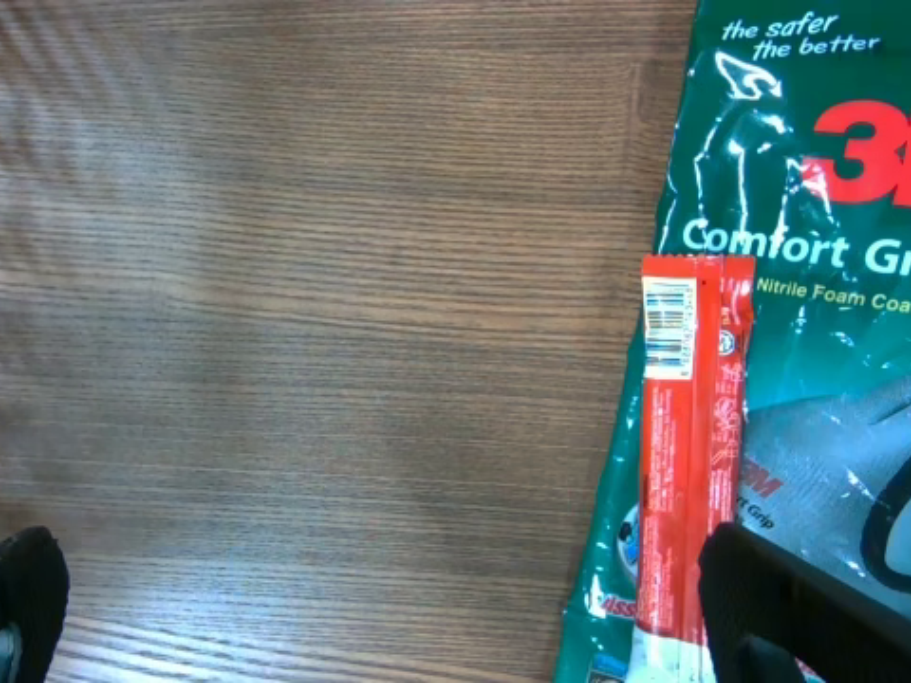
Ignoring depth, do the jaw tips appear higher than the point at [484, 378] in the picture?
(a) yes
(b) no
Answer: (b) no
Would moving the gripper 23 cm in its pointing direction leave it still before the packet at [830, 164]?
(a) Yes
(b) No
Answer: (b) No
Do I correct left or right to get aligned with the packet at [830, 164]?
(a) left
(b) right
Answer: (b) right
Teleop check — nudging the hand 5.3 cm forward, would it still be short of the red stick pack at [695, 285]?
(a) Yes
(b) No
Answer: (a) Yes
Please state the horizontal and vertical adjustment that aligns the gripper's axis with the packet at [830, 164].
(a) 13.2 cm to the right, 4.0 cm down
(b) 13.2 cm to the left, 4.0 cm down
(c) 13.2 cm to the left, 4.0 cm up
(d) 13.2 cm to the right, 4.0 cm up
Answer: (d) 13.2 cm to the right, 4.0 cm up
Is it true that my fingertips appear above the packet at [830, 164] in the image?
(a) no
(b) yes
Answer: (a) no
